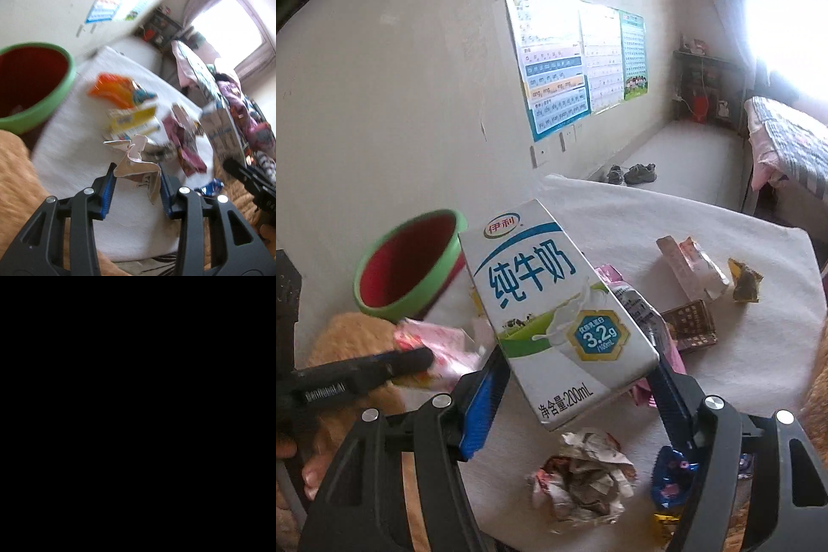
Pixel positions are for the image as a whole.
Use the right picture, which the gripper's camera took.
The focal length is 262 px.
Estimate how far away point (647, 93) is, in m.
1.37
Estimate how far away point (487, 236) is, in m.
0.13
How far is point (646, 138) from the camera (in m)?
1.61
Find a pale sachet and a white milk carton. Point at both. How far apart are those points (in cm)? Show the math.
Pale sachet: pixel (696, 267), depth ≈ 27.8 cm
White milk carton: pixel (552, 305), depth ≈ 10.5 cm
Difference across the image ≈ 15.1 cm
Depth difference = 27.8 − 10.5 = 17.3 cm
Distance = √(difference across the image² + depth difference²) = √(15.1² + 17.3²) = 23.0 cm
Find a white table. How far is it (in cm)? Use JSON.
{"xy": [746, 340], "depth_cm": 24.9}
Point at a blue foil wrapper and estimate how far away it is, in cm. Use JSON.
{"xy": [670, 476], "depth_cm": 16.2}
